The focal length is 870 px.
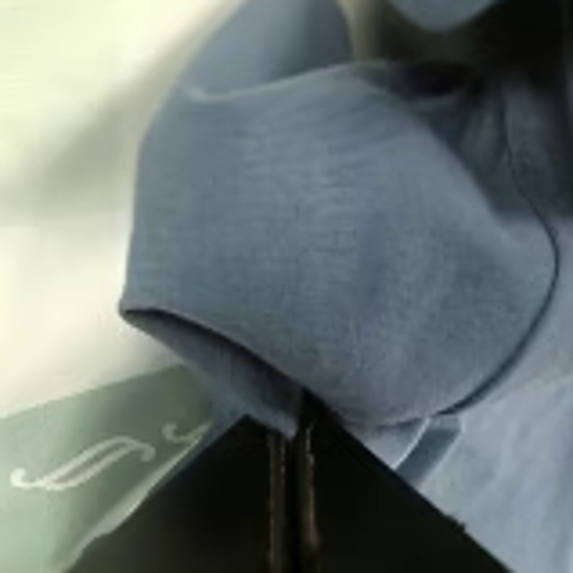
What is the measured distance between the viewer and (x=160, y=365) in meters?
0.193

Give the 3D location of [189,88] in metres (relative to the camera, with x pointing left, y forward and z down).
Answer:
(0.018, 0.163, -0.037)

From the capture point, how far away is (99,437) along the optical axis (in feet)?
0.629

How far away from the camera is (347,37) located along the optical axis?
0.586 ft

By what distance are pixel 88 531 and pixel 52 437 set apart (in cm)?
3.0

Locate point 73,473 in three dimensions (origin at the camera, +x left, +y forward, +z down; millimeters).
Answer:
(47, 193, 42)

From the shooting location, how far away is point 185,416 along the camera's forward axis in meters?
0.204

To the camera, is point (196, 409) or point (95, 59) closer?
point (95, 59)

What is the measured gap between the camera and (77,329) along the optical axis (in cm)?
17.8

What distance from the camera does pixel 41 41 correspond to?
0.489 feet

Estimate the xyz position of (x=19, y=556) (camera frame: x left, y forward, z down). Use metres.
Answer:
(0.059, 0.193, 0.060)

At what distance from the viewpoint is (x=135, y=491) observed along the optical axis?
20.5 centimetres

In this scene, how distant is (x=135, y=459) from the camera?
0.200 m

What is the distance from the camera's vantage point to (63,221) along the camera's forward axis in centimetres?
16.6

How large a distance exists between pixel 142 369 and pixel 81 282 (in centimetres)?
2.7
